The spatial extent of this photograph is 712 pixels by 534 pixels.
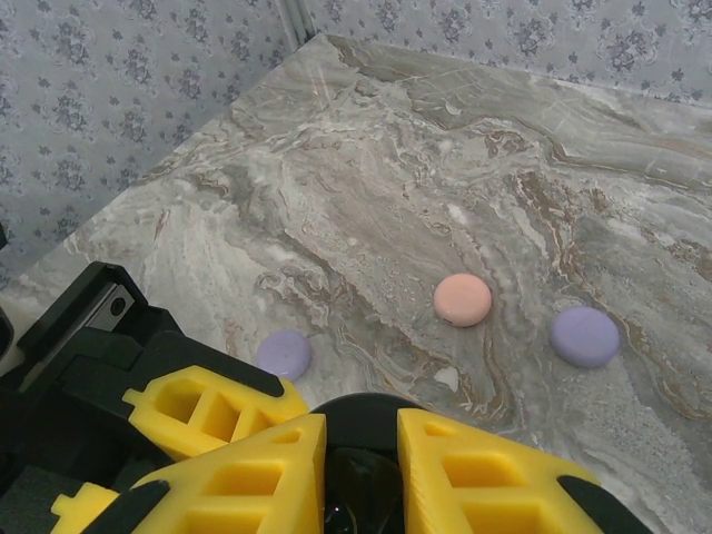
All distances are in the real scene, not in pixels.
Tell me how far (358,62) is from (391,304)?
445 millimetres

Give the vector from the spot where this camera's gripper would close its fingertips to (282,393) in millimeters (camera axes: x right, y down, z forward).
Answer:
(-22, -1, 26)

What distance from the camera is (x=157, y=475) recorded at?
2.60 inches

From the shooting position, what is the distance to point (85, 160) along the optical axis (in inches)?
24.59

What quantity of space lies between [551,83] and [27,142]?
0.682 m

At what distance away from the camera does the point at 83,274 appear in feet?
0.443

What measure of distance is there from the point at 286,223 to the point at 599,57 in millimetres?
427

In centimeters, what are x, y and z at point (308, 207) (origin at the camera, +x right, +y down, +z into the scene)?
(-5.7, -7.1, 51.3)

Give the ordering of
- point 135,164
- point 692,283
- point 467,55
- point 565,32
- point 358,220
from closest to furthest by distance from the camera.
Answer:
point 692,283, point 358,220, point 565,32, point 467,55, point 135,164

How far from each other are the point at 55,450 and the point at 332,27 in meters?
0.811

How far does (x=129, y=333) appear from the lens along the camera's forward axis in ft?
0.475

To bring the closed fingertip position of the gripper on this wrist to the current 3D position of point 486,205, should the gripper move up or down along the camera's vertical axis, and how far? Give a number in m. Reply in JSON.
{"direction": "up", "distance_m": 0.101}

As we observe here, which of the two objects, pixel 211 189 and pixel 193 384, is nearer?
pixel 193 384

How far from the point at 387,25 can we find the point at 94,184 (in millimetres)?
516

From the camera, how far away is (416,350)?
0.380m

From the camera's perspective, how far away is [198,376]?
0.115 metres

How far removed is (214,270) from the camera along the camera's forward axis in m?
0.488

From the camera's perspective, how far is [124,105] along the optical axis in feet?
2.082

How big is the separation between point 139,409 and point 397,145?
48.5cm

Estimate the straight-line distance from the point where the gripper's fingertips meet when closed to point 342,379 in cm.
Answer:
29.2

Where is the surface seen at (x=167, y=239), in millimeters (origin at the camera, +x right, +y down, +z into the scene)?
(-235, -34, 536)

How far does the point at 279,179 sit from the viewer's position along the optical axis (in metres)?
0.555

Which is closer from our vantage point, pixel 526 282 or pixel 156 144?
pixel 526 282

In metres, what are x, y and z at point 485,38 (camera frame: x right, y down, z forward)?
(0.177, -0.317, 0.596)

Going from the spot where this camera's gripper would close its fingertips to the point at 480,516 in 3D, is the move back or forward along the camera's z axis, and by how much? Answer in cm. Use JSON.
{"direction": "back", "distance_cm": 3.5}

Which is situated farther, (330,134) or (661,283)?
(330,134)

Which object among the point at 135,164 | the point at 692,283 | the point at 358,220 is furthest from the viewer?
the point at 135,164
